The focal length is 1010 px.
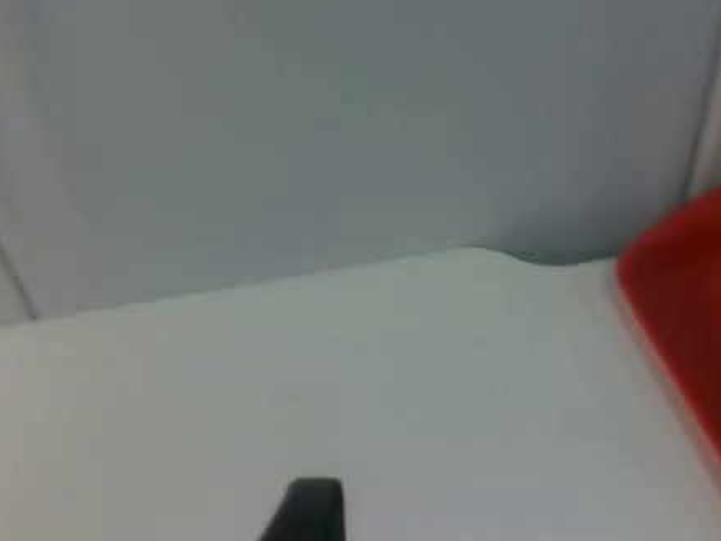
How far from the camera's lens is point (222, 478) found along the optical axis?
0.53 metres

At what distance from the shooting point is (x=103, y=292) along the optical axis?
1.945ft

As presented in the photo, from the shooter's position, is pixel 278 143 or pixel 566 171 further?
pixel 566 171

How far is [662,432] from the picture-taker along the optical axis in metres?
0.52

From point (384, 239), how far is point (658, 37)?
0.617 feet

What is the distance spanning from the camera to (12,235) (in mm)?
549

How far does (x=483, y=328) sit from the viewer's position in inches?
22.59

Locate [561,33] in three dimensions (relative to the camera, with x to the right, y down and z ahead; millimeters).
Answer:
(99, -117, 502)

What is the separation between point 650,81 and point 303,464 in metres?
0.27

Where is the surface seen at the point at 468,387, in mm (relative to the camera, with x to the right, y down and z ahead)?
(59, 64, 548)

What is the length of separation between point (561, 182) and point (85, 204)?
265mm

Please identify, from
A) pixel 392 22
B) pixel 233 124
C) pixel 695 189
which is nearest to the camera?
pixel 392 22

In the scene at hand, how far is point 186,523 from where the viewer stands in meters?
0.51

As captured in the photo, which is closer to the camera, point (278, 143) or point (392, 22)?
point (392, 22)

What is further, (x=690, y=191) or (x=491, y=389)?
(x=690, y=191)

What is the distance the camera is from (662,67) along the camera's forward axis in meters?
0.53

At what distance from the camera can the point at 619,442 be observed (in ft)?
1.69

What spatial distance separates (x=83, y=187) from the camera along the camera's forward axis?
530mm

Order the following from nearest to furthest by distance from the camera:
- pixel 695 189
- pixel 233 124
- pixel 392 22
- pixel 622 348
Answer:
1. pixel 392 22
2. pixel 233 124
3. pixel 622 348
4. pixel 695 189

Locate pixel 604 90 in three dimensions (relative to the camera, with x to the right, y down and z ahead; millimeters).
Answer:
(129, -95, 535)

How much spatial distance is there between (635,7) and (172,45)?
225 mm

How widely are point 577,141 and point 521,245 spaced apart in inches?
3.31

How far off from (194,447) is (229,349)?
65mm
